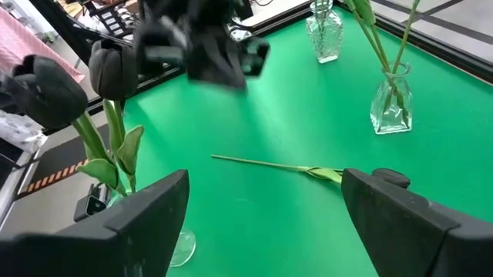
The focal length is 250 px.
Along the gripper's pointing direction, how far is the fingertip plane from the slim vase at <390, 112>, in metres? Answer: 0.30 metres.
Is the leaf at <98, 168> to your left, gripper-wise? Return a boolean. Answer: True
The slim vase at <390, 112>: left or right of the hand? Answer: Right.
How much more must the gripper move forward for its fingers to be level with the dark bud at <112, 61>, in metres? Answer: 0.14 metres.
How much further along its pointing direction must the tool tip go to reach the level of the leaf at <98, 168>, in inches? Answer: 3 inches.
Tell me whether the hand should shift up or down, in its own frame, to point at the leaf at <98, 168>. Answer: Down.
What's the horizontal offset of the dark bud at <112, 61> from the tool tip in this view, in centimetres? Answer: 13 centimetres left.
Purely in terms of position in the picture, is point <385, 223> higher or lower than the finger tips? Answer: Lower.
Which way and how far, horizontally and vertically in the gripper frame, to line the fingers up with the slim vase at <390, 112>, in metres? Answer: 0.23 metres right; 0.05 metres down.
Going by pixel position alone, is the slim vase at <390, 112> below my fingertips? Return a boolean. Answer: False.
